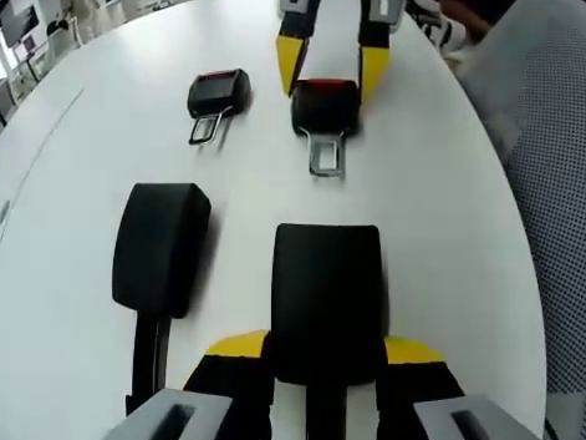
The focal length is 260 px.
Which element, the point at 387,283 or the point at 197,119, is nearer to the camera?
the point at 387,283

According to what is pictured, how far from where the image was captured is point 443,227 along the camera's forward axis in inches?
5.96

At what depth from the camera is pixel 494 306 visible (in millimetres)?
124

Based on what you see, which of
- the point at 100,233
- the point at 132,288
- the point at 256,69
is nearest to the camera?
the point at 132,288

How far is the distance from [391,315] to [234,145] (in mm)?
161

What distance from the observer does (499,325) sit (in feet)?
0.386

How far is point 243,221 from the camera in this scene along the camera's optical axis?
0.165 m

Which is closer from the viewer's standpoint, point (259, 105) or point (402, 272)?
point (402, 272)

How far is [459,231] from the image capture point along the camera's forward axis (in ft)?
0.489

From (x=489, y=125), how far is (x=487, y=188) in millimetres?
93

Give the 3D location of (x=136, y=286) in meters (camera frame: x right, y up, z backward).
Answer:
(-0.088, -0.037, -0.126)

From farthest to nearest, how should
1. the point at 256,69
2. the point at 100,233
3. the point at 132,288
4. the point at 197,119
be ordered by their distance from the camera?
the point at 256,69, the point at 197,119, the point at 100,233, the point at 132,288

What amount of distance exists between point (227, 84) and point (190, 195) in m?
0.119

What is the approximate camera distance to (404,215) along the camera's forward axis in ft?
0.518

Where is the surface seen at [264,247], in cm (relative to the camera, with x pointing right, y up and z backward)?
(-1.7, -1.6, -15.6)

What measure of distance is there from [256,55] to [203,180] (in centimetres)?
17.9

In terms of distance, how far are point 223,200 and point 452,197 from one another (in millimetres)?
158

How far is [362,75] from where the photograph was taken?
176 millimetres

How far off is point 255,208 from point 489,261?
15.9 cm

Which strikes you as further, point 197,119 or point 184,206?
point 197,119

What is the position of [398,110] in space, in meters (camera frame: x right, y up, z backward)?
(0.090, 0.095, -0.202)

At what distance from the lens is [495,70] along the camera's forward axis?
0.584 ft

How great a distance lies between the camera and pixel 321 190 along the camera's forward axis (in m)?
0.171
